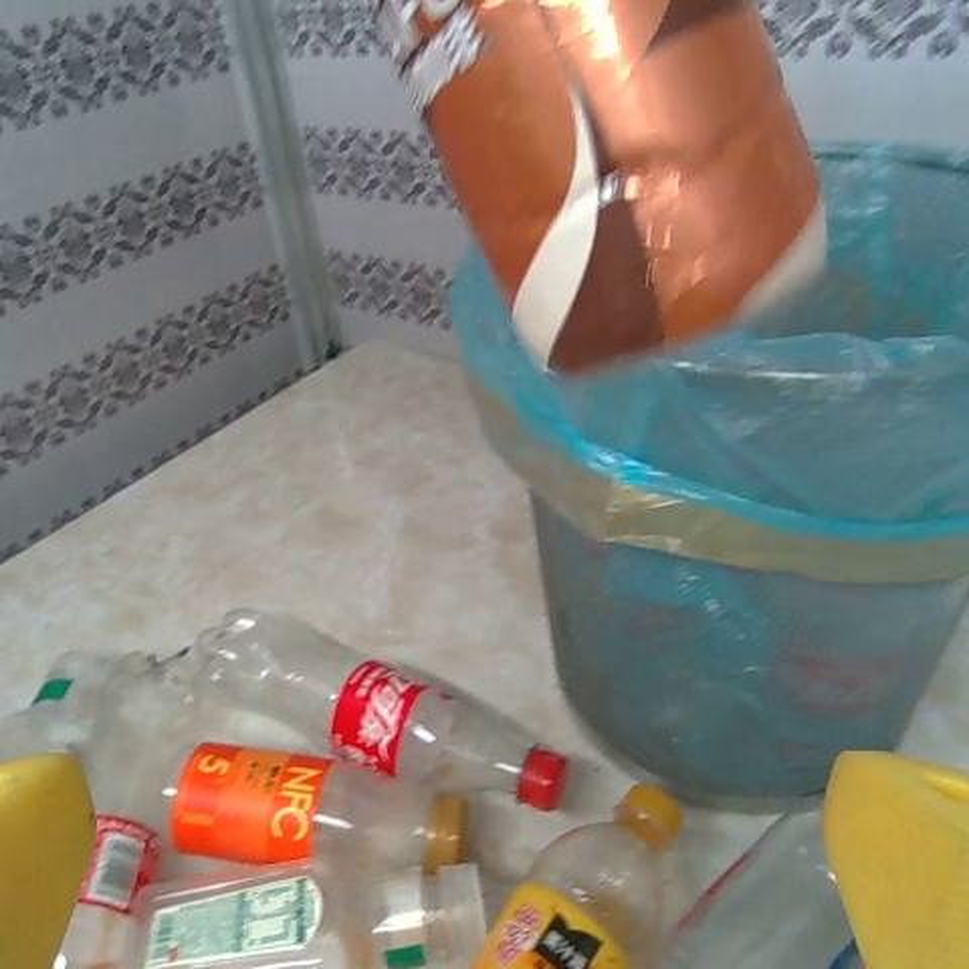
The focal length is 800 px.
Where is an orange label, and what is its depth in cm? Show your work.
Position in the image: (263, 798)
Edge pixels: (174, 793), (314, 815)
Apparent span = √((314 − 174)² + (815 − 793)²) = 142 px
Actual span ≈ 7.4 cm
Depth = focal length × actual span ÷ apparent span = 800 × 7.4 ÷ 142 = 41.7 cm
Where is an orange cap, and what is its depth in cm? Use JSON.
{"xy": [651, 816], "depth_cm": 38.7}
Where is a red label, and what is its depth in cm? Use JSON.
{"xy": [382, 717], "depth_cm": 43.1}
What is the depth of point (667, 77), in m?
0.12
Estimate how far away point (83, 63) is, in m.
0.68
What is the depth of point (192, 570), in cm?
64.1
